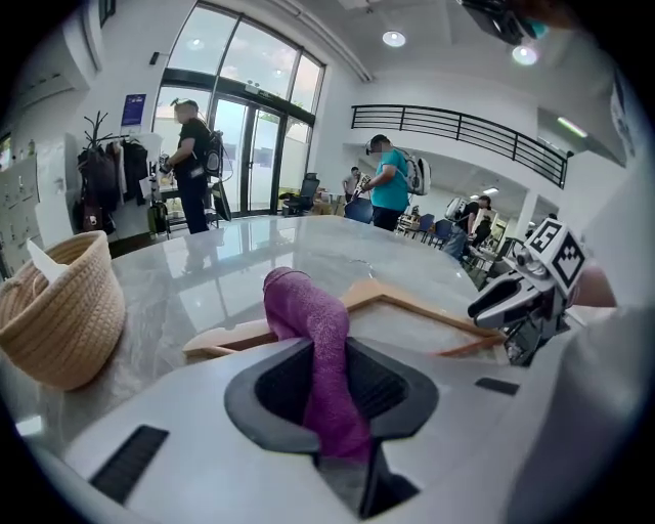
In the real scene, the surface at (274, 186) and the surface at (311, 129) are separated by 7 feet, point to point.
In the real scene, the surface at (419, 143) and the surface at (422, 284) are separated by 16 feet, point to point.
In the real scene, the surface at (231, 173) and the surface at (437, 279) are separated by 12 feet, point to point.
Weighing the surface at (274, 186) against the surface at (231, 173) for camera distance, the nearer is the surface at (231, 173).
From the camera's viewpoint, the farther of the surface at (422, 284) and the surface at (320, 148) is the surface at (320, 148).
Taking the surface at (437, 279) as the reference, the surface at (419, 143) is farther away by 9 feet.
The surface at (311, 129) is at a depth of 12 feet.
